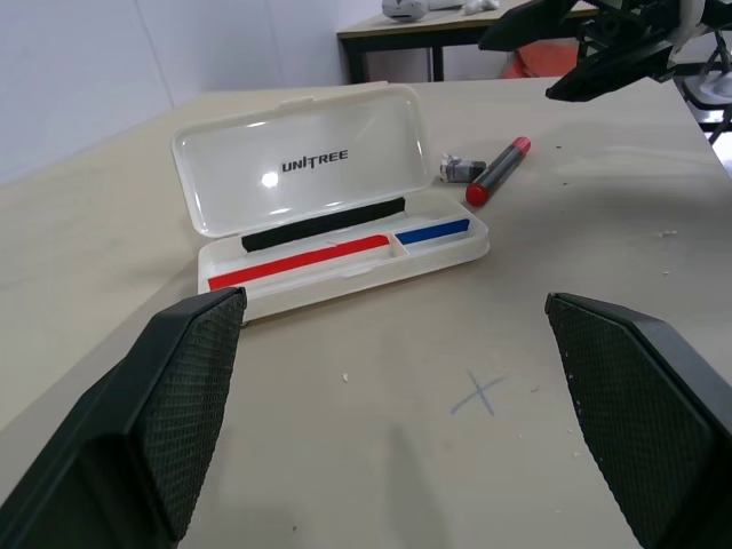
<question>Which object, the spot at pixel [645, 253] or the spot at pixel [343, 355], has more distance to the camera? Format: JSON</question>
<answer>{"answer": "spot at pixel [645, 253]"}</answer>
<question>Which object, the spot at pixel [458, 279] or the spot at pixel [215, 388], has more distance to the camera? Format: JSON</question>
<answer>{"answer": "spot at pixel [458, 279]"}</answer>
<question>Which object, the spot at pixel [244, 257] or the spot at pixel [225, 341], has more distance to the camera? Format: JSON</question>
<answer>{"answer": "spot at pixel [244, 257]"}</answer>
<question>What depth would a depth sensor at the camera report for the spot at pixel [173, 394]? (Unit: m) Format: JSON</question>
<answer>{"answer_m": 0.066}</answer>
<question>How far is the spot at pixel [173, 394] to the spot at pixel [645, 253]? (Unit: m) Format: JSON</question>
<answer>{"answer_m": 0.305}</answer>
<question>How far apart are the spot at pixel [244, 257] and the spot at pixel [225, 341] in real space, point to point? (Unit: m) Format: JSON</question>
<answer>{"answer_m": 0.245}</answer>
